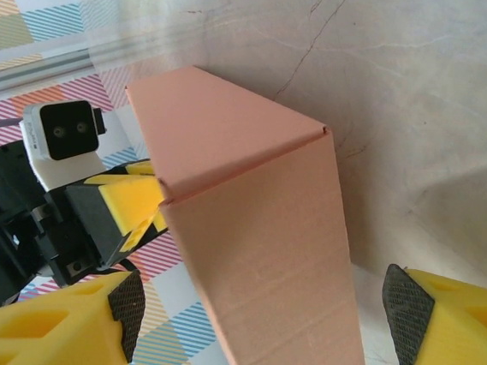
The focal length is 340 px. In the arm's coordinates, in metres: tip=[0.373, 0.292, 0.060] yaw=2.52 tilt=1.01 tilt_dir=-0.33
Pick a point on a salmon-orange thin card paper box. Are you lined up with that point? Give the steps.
Salmon-orange thin card paper box: pixel (244, 165)
Where the gripper would land if it went straight down: (264, 287)
Offset right in the picture: about -0.013 m
Offset up in the picture: about 0.034 m
Picture right, in the arm's axes = (cos(yaw), sin(yaw)) = (cos(2.52), sin(2.52)) = (-0.813, 0.582)
Picture up, in the arm's axes = (-sin(yaw), cos(yaw)) = (-0.582, -0.813)
Move = offset right * picture right + offset up * picture up = -0.013 * (-0.813, 0.582) + 0.034 * (-0.582, -0.813) = (-0.009, -0.035) m
New position = tip + move = (0.373, 0.292) + (-0.009, -0.035) = (0.364, 0.257) m
Length of the move = sqrt((-0.009)^2 + (-0.035)^2) = 0.036 m
Lined up (within 0.02 m)? 0.036 >= 0.02, so no
